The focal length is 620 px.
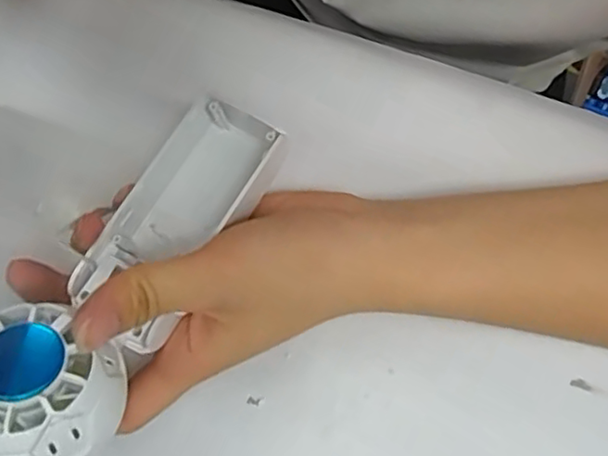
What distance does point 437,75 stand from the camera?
337mm

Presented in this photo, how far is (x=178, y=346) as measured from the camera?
0.843 feet

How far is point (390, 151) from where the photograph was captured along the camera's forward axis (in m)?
0.32

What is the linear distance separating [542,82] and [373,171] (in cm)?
29.5

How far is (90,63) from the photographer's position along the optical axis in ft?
1.08

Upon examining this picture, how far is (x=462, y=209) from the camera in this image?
267 millimetres

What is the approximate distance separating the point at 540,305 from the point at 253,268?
11.9 centimetres

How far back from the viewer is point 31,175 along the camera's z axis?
0.32m

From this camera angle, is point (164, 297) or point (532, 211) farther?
point (532, 211)

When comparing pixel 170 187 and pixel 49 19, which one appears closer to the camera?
pixel 170 187

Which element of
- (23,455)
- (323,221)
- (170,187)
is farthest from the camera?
(170,187)

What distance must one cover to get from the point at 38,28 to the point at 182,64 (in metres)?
0.08

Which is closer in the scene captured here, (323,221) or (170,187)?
(323,221)

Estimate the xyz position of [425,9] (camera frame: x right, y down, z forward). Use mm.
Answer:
(80, -145, 397)

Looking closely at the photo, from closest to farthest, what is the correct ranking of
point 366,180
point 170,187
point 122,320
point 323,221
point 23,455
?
1. point 23,455
2. point 122,320
3. point 323,221
4. point 170,187
5. point 366,180

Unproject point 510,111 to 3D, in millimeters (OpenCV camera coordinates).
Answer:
(107, -62, 322)

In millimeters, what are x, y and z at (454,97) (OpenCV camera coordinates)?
(80, -71, 329)

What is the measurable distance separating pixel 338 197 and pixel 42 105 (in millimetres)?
170

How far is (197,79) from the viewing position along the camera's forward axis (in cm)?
33.4

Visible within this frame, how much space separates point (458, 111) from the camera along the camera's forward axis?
0.33m

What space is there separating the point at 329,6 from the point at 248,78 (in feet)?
0.50

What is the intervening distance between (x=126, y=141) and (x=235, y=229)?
0.12m

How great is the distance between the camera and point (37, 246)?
0.31 metres
